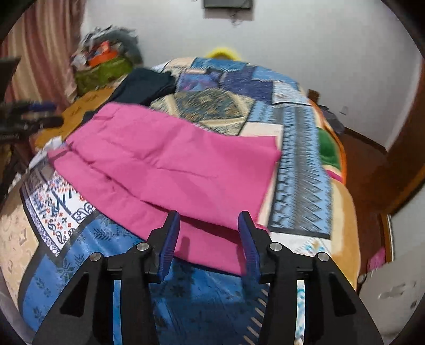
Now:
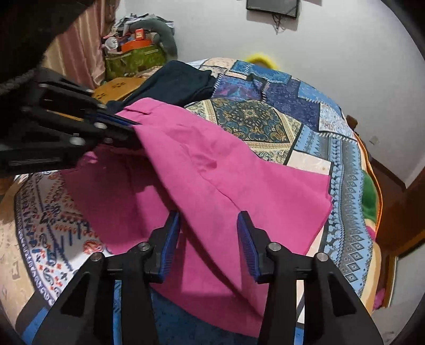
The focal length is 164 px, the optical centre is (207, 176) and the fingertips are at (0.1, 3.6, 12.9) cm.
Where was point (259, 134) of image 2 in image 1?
[214, 113]
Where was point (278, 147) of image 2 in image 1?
[232, 121]
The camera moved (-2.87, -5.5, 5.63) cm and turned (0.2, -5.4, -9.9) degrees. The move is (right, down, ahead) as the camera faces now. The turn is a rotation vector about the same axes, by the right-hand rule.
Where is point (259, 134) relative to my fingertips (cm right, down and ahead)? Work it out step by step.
Same point in image 1: (214, 113)
Lens distortion: too large to triangulate
Estimated depth ≈ 31.6 cm
Right of the camera ≈ 10.7 cm
Down from the camera ≈ -8.6 cm
From the fingertips = (right, down, depth) − fingertips = (10.7, -8.6, 31.6) − (0.1, 3.6, 12.9) = (10.6, -12.2, 18.7) cm
Would closing now pinch that exact spot? no
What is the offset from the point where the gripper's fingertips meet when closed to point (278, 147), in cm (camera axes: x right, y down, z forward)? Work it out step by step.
Same point in image 1: (232, 121)
Lens distortion: too large to triangulate
Estimated depth ≈ 31.7 cm
Right of the camera ≈ 14.8 cm
Down from the camera ≈ -6.1 cm
From the fingertips = (right, down, depth) − fingertips = (14.8, -6.1, 31.7) − (0.1, 3.6, 12.9) = (14.7, -9.7, 18.8) cm
Would closing now pinch that exact spot? no
